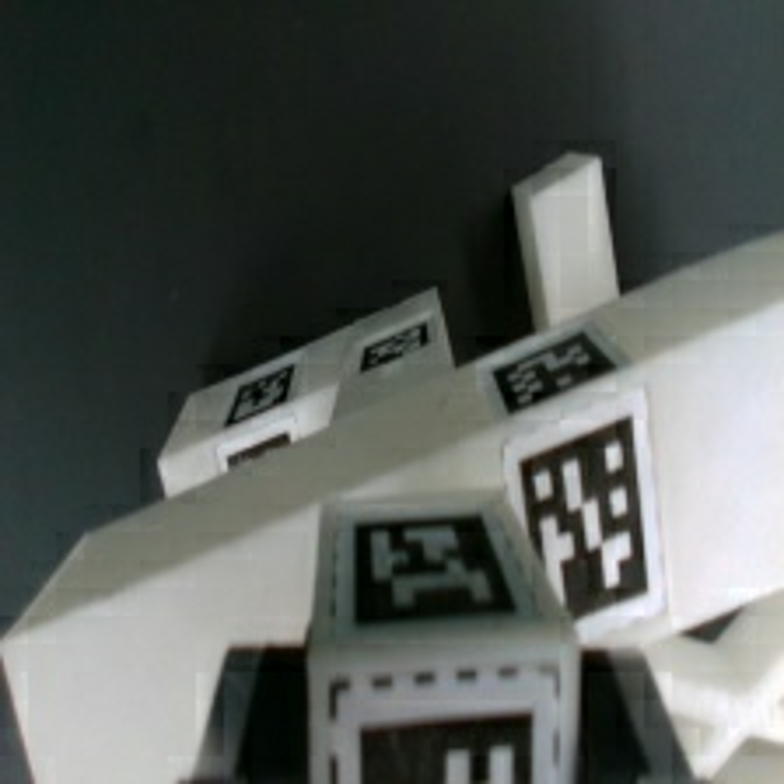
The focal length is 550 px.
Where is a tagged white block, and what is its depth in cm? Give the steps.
Pixel: (565, 236)
Endpoints: (524, 246), (607, 233)
Span in pixels = sqrt((607 - 524)**2 + (246 - 233)**2) = 84 px
Real span ~ 2.4 cm
Depth = focal length * real span / span in pixels = 550 * 2.4 / 84 = 15.7 cm
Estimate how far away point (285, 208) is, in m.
0.19
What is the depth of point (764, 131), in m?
0.19
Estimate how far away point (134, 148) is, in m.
0.19
